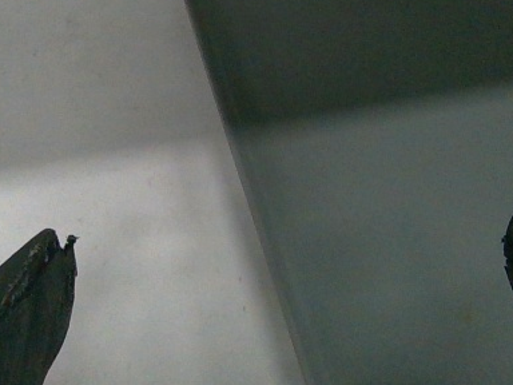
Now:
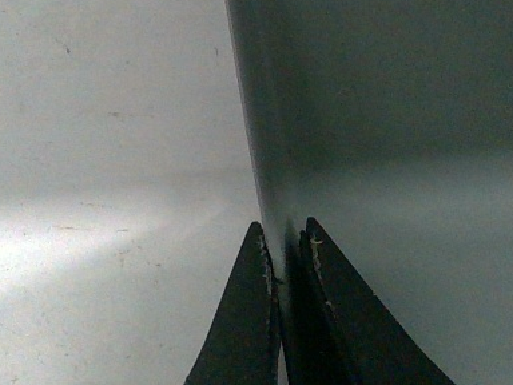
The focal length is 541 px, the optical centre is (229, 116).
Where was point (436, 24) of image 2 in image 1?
[332, 63]
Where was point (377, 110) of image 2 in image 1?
[300, 113]
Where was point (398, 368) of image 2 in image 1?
on the gripper
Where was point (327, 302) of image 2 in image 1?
on the gripper
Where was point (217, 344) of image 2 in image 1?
on the gripper
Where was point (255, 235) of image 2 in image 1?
on the gripper
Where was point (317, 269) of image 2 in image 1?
on the gripper
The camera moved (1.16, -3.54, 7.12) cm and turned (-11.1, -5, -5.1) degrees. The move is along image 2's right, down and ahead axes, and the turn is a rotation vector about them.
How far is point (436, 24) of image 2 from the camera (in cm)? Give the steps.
In image 1: (332, 63)
Lens distortion: small
With the camera's turn undone = (332, 63) rotated by (11.1, 5, 5.1) degrees = (396, -36)
Disparity in y = -36 - 24 = -60 px
Pixels from centre = -36 - 116 = -152 px
Depth = (focal length * move down - pixels from centre * move ahead) / disparity = (541 * (-3.54) - (-152) * 7.12) / (-60) = (-1915.14 - (-1082.24)) / (-60) = -832.9 / (-60) = 13.9 cm
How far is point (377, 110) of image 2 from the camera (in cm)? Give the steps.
In image 1: (300, 113)
Lens distortion: small
With the camera's turn undone = (300, 113) rotated by (11.1, 5, 5.1) degrees = (355, 15)
Disparity in y = 15 - 110 = -95 px
Pixels from centre = 15 - 116 = -101 px
Depth = (focal length * move down - pixels from centre * move ahead) / disparity = (541 * (-3.54) - (-101) * 7.12) / (-95) = (-1915.14 - (-719.12)) / (-95) = -1196.02 / (-95) = 12.6 cm
